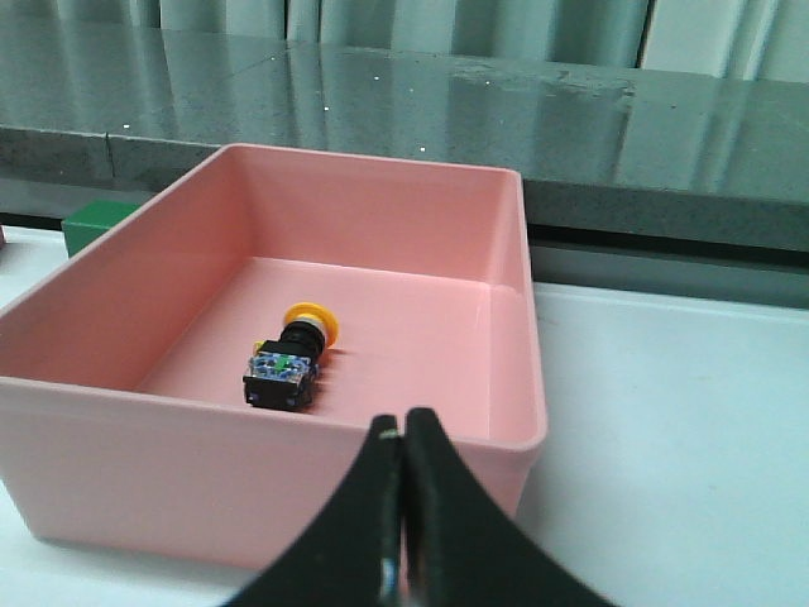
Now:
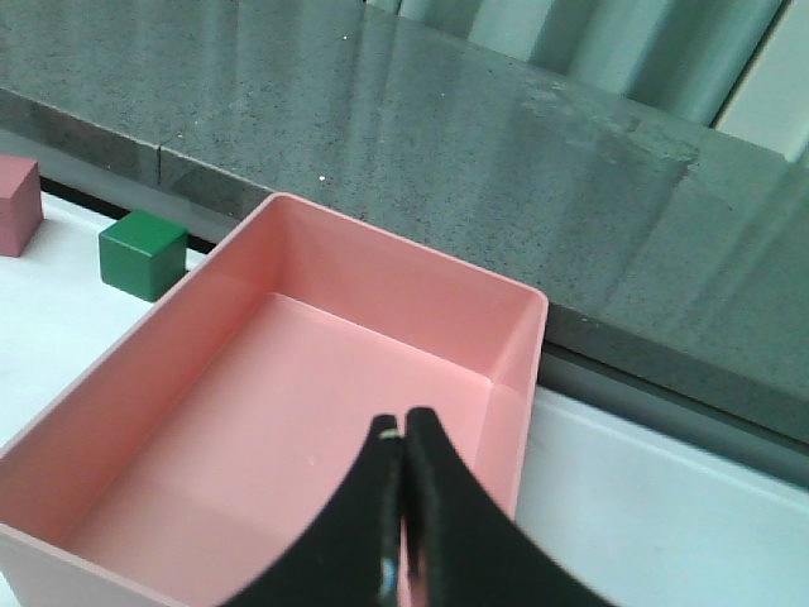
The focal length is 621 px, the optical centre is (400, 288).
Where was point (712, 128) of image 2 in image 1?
[636, 68]
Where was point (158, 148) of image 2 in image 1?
[106, 136]
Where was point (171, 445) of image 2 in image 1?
[172, 380]
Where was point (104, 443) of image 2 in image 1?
[96, 363]
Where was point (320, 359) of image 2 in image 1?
[311, 294]
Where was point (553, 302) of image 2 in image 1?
[526, 178]
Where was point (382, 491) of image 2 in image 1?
on the gripper
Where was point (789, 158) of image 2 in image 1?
[716, 75]
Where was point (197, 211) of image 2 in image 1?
hidden
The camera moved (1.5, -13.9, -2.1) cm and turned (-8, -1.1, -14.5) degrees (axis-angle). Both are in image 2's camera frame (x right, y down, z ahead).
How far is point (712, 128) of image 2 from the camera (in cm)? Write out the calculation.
Same point in image 1: (636, 68)
Lens distortion: small
Corrected for the turn = (636, 68) rotated by (8, 1.1, 14.5) degrees = (725, 37)
Shift in y = 37 − 128 = -91 px
Pixels from centre = 37 − 288 = -251 px
Depth = (focal length × move down − pixels from centre × move ahead) / shift = (621 × (-13.9) − (-251) × (-2.1)) / (-91) = (-8631.9 − 527.1) / (-91) = -9159 / (-91) = 100.6 cm
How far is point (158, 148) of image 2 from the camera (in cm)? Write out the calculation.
Same point in image 1: (106, 136)
Lens distortion: small
Corrected for the turn = (106, 136) rotated by (8, 1.1, 14.5) degrees = (166, -29)
Shift in y = -29 − 148 = -177 px
Pixels from centre = -29 − 288 = -317 px
Depth = (focal length × move down − pixels from centre × move ahead) / shift = (621 × (-13.9) − (-317) × (-2.1)) / (-177) = (-8631.9 − 665.7) / (-177) = -9297.6 / (-177) = 52.5 cm
